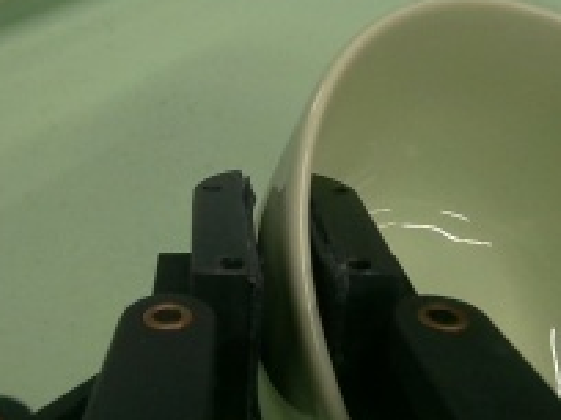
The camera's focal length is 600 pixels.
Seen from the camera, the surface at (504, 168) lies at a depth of 5.5 in.
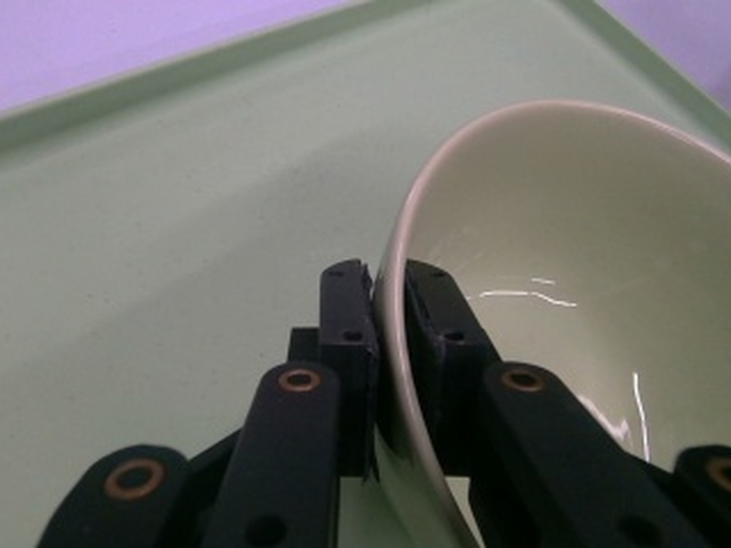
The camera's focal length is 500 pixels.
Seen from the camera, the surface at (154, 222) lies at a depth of 5.4 in.
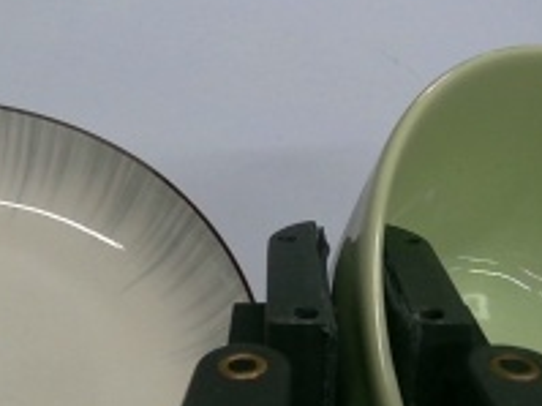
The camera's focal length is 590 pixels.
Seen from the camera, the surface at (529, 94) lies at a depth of 4.3 in.
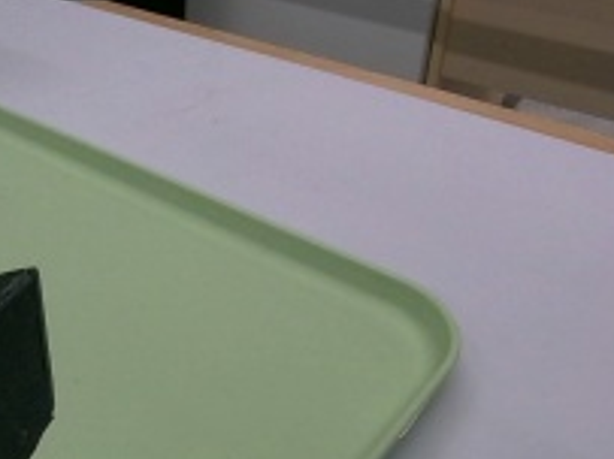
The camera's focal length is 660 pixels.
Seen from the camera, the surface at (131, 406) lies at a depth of 7.4 in.
